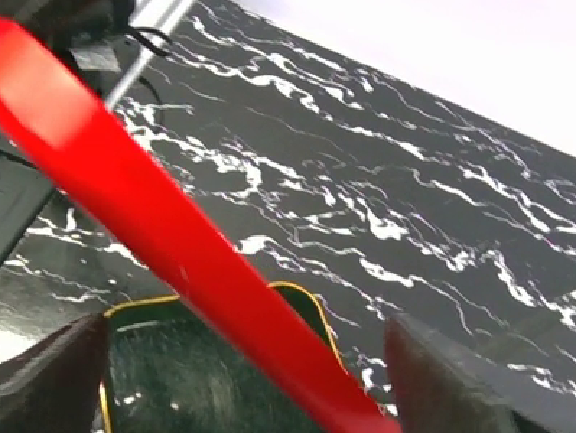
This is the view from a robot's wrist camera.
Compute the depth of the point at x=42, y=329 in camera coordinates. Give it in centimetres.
Depth: 40.7 cm.
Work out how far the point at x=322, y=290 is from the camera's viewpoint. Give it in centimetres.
50.2 cm or so.
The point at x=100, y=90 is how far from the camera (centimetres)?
Estimated at 54.7 cm.
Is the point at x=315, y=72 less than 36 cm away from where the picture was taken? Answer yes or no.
no
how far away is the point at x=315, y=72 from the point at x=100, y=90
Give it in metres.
Just about 0.255 m.
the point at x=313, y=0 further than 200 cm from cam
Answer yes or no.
no
